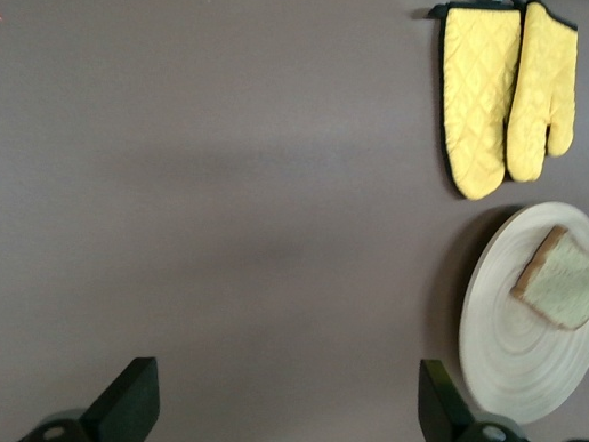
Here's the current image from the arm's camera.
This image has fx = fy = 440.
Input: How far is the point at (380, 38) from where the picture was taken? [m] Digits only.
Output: 0.477
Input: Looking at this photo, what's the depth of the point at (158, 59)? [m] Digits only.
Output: 0.384
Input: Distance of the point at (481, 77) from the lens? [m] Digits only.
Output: 0.522
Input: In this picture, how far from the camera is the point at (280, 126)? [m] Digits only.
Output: 0.436
